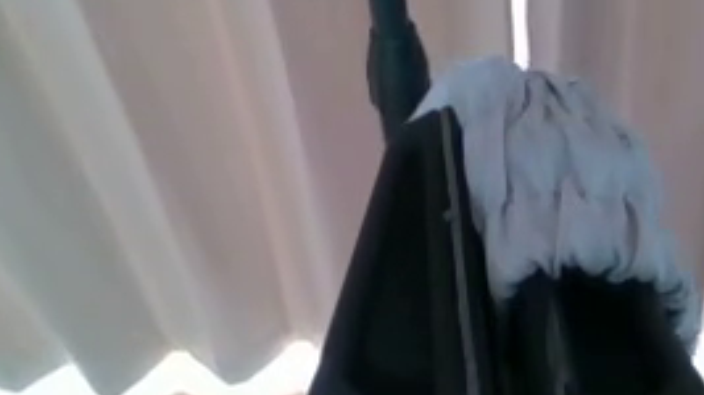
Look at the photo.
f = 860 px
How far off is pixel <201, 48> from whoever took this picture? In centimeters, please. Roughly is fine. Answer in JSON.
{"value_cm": 73}

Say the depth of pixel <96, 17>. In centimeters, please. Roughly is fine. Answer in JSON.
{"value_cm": 71}

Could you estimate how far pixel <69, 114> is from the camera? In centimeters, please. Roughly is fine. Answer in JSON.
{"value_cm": 80}

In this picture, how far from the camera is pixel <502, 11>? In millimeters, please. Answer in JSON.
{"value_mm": 666}

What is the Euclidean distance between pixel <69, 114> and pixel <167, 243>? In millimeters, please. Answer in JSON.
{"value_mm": 197}

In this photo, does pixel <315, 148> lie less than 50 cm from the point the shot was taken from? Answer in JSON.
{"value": false}

